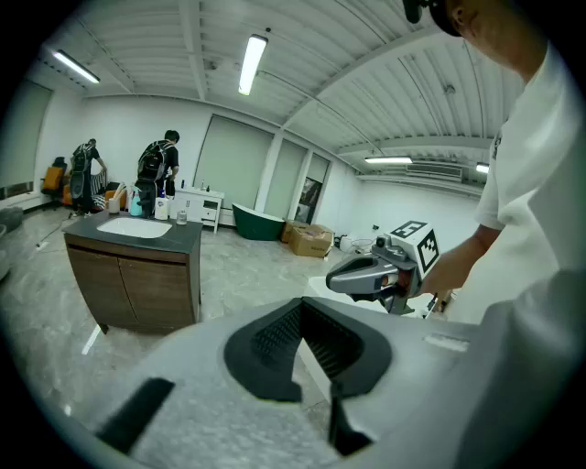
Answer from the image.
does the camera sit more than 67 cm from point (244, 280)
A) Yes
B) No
A
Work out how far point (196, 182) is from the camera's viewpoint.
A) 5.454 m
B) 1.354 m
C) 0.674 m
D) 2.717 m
D
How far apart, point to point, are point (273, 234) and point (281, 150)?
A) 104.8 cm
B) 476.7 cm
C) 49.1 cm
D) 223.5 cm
D
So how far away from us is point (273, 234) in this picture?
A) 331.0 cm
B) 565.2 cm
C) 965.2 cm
A
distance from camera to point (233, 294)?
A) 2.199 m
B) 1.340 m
B
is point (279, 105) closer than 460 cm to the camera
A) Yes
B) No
A
